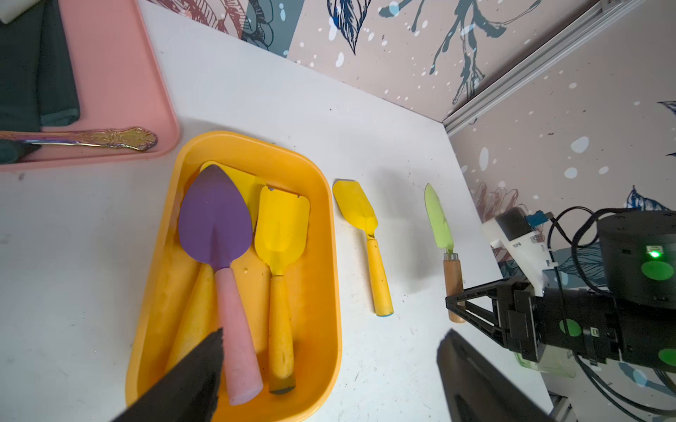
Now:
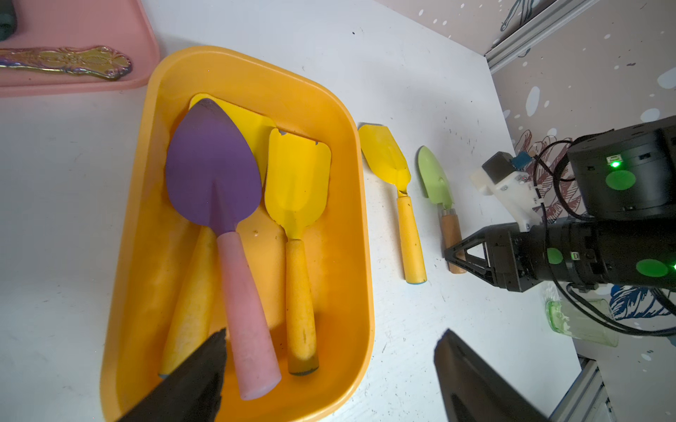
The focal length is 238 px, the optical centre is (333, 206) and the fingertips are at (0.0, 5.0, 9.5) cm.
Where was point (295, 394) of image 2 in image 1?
[274, 406]
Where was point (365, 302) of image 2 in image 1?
[334, 326]
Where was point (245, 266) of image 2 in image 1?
[236, 296]
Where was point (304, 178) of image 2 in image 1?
[287, 225]
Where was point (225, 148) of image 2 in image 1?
[225, 202]
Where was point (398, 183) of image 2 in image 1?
[366, 228]
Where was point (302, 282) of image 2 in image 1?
[283, 311]
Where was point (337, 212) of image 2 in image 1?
[314, 253]
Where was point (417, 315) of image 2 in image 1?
[387, 346]
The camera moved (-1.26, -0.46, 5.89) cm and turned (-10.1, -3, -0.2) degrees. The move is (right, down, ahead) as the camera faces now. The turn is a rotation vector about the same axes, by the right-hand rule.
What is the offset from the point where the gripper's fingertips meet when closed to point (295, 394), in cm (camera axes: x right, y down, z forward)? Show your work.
Same point in image 1: (274, 406)
Lens distortion: small
Corrected for the turn = (274, 406) rotated by (10.1, 3, 0.2) degrees = (293, 341)
Shift in y = 341 - 394 = -53 px
Pixels from centre = 341 - 206 = 135 px
Depth = (focal length * move down - pixels from centre * move ahead) / shift = (238 * (-0.46) - 135 * 5.89) / (-53) = (-109.48 - 795.15) / (-53) = -904.63 / (-53) = 17.1 cm
Right of the camera ~ -2.8 cm
Down from the camera ~ 12.7 cm
Offset = (right, down, depth) - fingertips = (-2.8, 12.7, 17.1) - (0.0, 5.0, 9.5) = (-2.8, 7.7, 7.6) cm
Would the fingertips close on that exact spot? no
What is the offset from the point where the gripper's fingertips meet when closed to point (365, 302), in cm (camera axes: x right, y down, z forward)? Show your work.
Same point in image 1: (334, 326)
Lens distortion: small, but non-square pixels can throw off triangulation
Depth ~ 19.1 cm
Right of the camera ~ 2.5 cm
Down from the camera ~ 7.3 cm
Offset = (right, down, depth) - fingertips = (2.5, 7.3, 19.1) - (0.0, 5.0, 9.5) = (2.5, 2.3, 9.6) cm
Would the fingertips close on that exact spot? no
